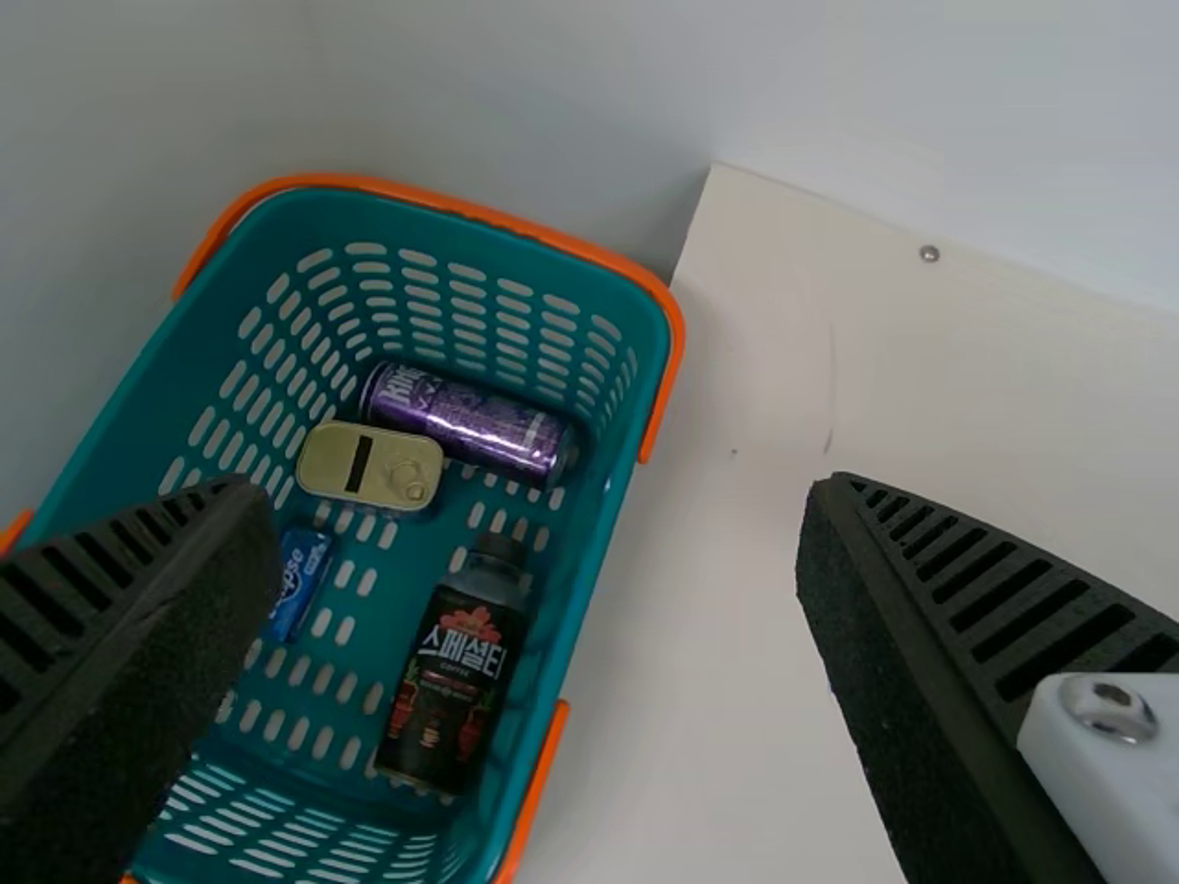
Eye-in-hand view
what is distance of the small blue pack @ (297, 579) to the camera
Roughly 50.2 cm.

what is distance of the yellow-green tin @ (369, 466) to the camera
Roughly 51.4 cm.

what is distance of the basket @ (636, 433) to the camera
Roughly 37.3 cm.

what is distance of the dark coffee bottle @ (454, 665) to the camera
Roughly 44.6 cm.

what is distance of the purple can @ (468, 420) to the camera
Roughly 52.5 cm.

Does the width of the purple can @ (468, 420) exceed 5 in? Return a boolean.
False

